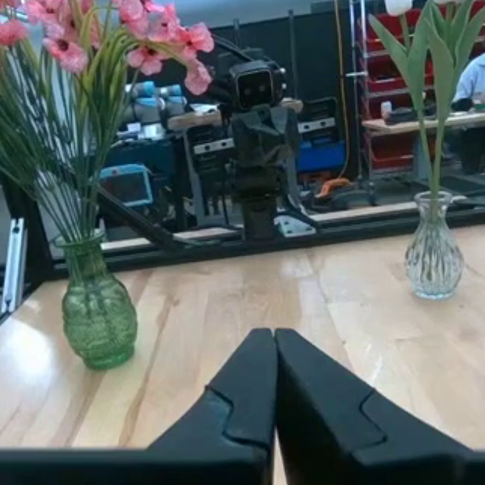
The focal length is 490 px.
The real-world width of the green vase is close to 7 cm.
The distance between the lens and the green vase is 47 cm.
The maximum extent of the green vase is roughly 13 cm.
